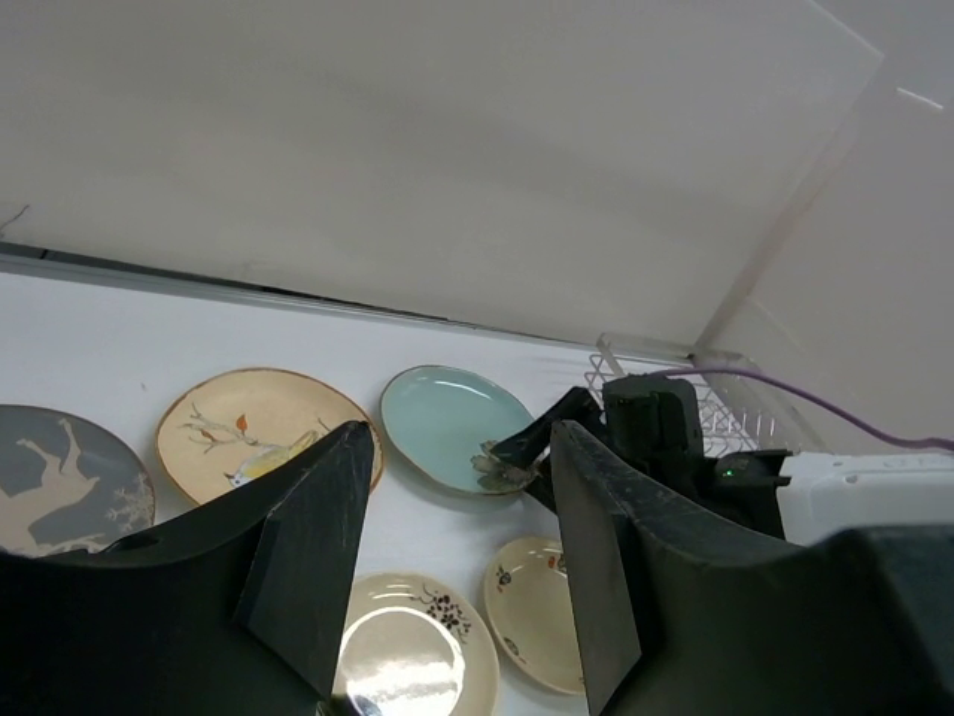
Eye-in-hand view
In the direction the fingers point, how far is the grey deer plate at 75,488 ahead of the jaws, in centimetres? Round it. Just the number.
12
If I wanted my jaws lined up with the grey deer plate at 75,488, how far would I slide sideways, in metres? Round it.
0.30 left
